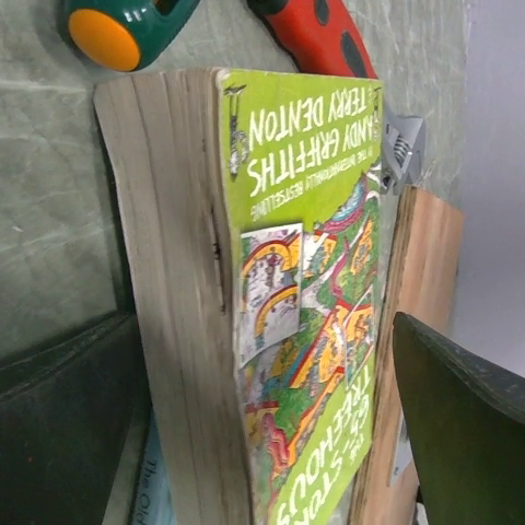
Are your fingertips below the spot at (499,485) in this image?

No.

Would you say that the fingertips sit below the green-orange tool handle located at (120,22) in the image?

Yes.

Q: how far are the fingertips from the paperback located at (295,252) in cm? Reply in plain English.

From the end effector fingertips to the paperback located at (295,252) it is 2.4 cm.

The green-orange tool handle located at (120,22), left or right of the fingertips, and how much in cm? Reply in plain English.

The horizontal offset in the image from the tool tip to the green-orange tool handle located at (120,22) is 3.1 cm left.

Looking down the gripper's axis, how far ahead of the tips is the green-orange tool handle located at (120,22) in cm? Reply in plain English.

The forward distance from the fingertips along the approach axis to the green-orange tool handle located at (120,22) is 2.5 cm.

